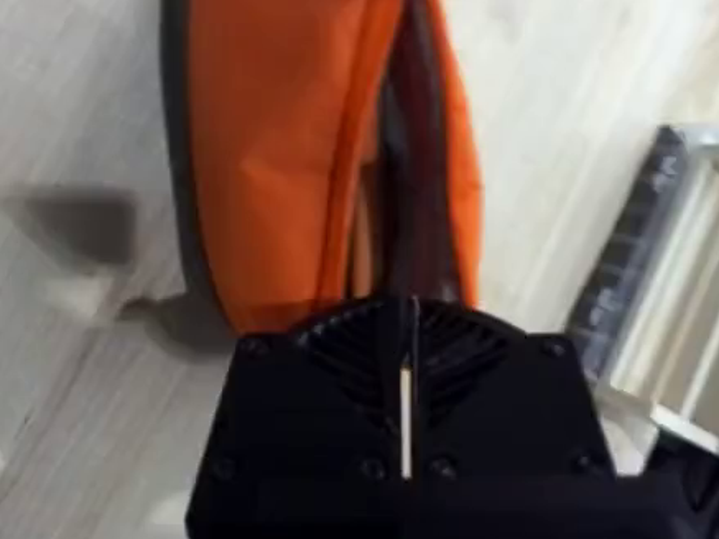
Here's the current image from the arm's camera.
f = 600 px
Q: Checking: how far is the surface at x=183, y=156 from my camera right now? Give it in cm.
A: 25.3
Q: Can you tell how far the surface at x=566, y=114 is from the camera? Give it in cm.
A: 36.9
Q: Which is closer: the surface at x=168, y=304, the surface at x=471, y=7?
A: surface at x=168, y=304
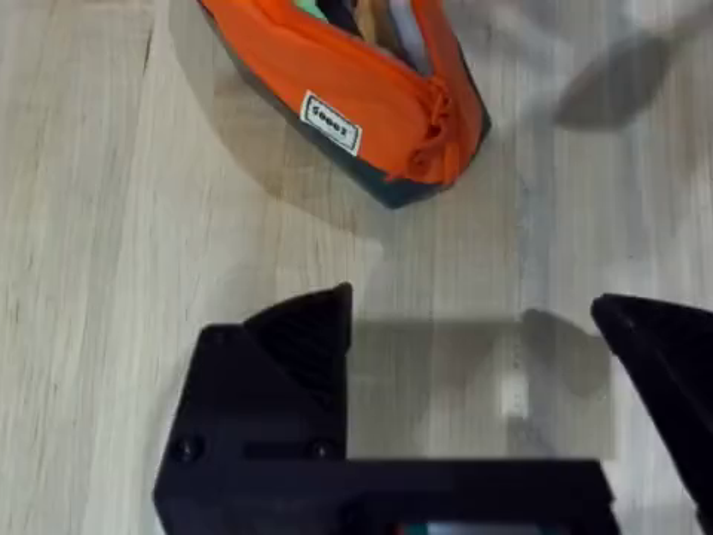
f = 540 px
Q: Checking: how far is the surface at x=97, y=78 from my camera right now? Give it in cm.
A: 34.7
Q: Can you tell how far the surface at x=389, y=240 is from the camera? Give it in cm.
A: 31.7
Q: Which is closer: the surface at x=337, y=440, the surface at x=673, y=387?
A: surface at x=337, y=440
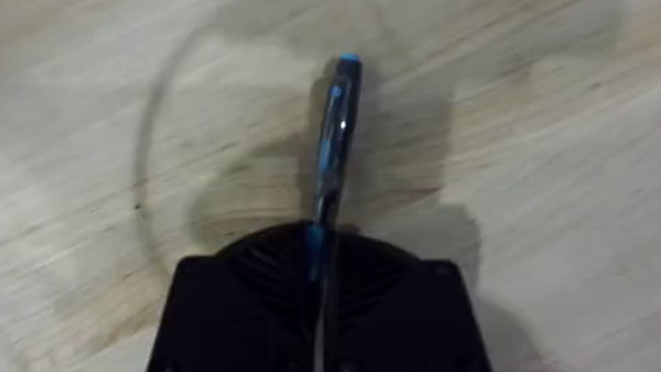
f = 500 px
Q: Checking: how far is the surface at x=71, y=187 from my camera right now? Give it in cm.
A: 21.6
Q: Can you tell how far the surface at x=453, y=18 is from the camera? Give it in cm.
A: 21.1
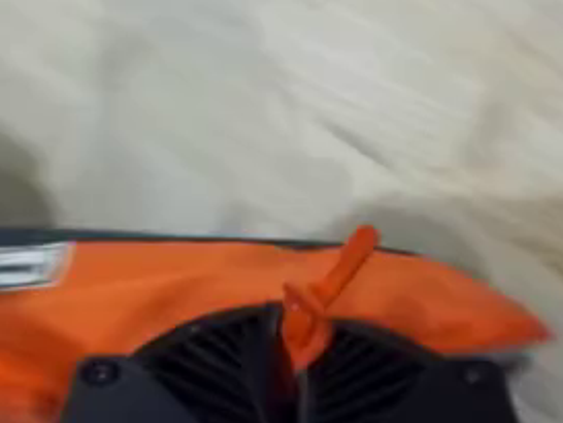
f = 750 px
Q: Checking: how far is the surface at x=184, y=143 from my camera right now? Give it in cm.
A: 30.7
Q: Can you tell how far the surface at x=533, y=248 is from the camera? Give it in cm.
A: 28.8
